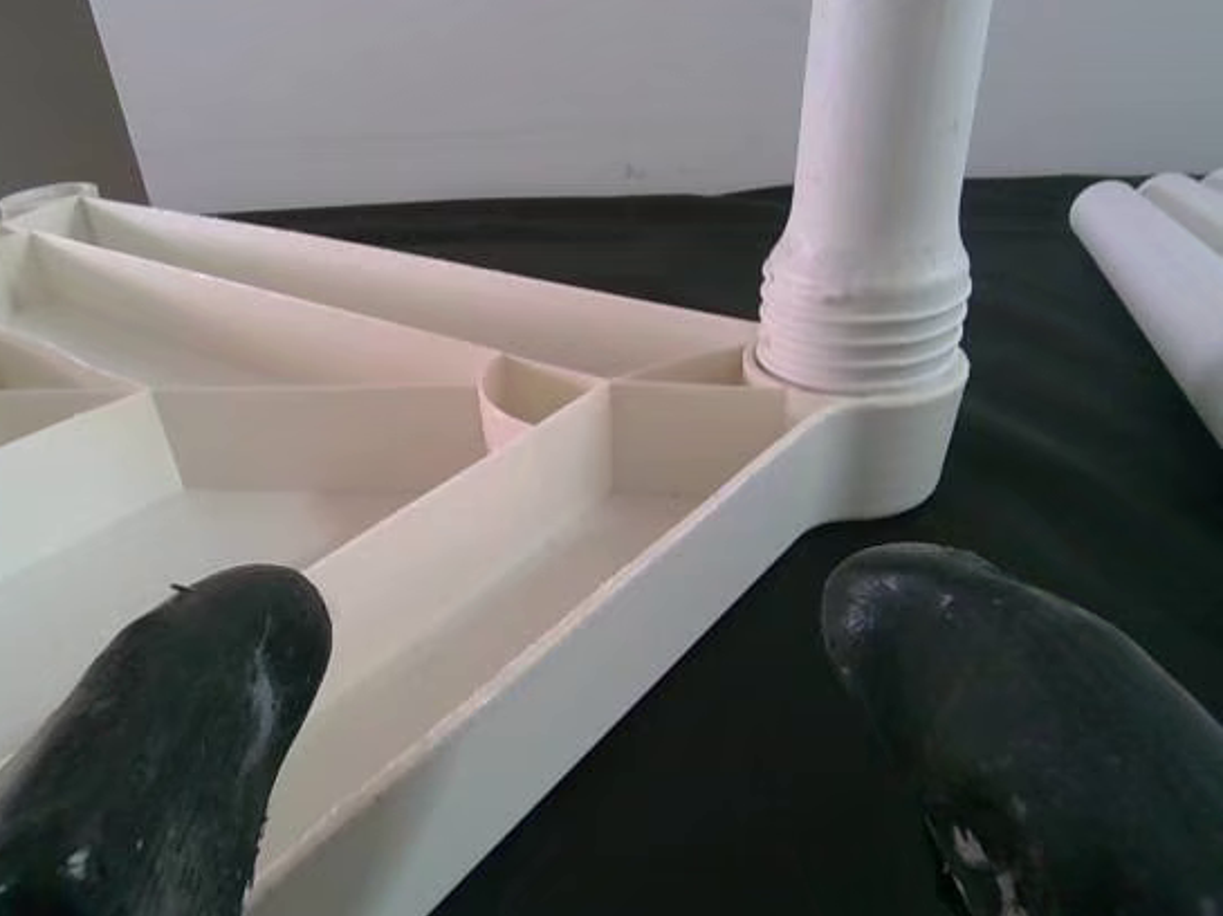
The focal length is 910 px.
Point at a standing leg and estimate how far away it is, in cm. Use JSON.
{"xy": [876, 182], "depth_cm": 18.8}
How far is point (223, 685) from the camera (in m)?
0.073
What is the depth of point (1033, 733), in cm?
6.7
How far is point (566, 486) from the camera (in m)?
0.214
